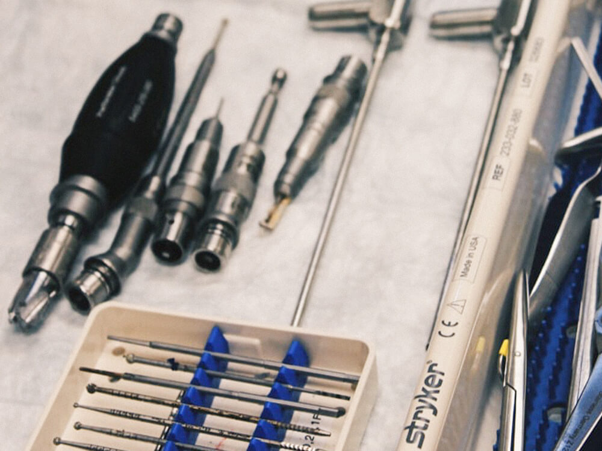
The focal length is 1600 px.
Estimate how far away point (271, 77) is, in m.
0.719
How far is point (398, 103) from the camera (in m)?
0.703
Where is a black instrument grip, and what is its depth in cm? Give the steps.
Location: (123, 118)
Endpoints: (93, 177), (162, 39)
Span in pixels = sqrt((162 - 93)**2 + (177 - 39)**2) = 154 px
Physical span ~ 6.5 cm
Depth = focal length * physical span / span in pixels = 1600 * 6.5 / 154 = 67.5 cm
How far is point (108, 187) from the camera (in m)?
0.667
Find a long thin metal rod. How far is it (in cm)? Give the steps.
Location: (475, 183)
Endpoints: (427, 346), (506, 58)
Span in pixels = sqrt((506 - 427)**2 + (346 - 58)**2) = 299 px
Physical span ~ 12.4 cm
Depth = focal length * physical span / span in pixels = 1600 * 12.4 / 299 = 66.4 cm
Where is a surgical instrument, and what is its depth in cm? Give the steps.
Location: (100, 163)
Endpoints: (20, 326), (174, 16)
Span in pixels = sqrt((174 - 20)**2 + (326 - 16)**2) = 346 px
Physical span ~ 14.5 cm
Depth = focal length * physical span / span in pixels = 1600 * 14.5 / 346 = 67.1 cm
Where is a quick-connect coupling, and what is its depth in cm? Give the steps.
Location: (236, 187)
Endpoints: (203, 270), (281, 70)
Span in pixels = sqrt((281 - 203)**2 + (270 - 70)**2) = 215 px
Physical span ~ 8.9 cm
Depth = focal length * physical span / span in pixels = 1600 * 8.9 / 215 = 66.2 cm
